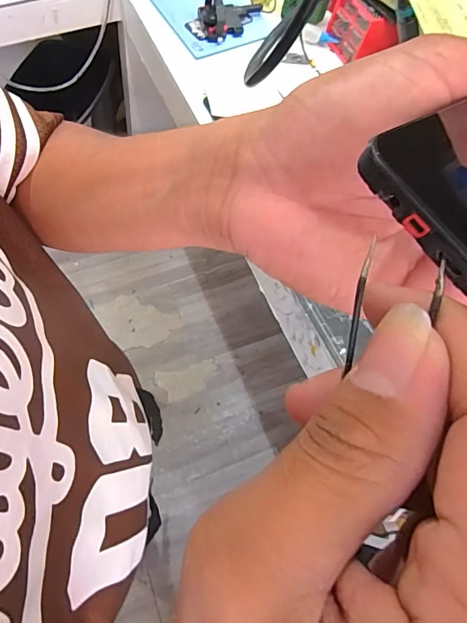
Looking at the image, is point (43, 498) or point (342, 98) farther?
point (43, 498)

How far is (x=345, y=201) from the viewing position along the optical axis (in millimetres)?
158

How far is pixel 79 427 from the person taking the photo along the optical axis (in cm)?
26.0

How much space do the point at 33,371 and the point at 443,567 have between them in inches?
7.33

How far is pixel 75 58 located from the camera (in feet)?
3.988

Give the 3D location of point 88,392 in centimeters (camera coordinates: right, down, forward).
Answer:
(-10.1, 5.1, 28.2)

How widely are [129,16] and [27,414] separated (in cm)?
116.8

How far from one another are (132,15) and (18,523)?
119.9cm

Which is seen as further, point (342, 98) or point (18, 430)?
point (18, 430)

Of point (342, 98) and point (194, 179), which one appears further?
point (194, 179)

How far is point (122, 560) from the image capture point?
33.1cm

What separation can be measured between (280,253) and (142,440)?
27.0 cm

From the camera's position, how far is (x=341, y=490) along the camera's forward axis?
0.322 feet

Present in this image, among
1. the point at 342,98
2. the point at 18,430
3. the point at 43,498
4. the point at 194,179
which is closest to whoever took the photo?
the point at 342,98

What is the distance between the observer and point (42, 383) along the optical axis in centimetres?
21.9

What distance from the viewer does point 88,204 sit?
0.230m

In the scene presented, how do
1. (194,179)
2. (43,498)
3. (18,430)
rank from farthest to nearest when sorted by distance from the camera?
(43,498) → (18,430) → (194,179)

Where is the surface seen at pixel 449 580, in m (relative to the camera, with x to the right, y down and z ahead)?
(0.033, 0.041, 0.085)

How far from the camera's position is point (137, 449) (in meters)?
0.360

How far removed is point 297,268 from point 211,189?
0.047 m

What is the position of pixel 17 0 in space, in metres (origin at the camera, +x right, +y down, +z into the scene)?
(-0.559, -0.810, 0.860)

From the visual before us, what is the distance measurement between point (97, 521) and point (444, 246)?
0.886ft

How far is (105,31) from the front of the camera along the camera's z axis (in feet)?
3.373
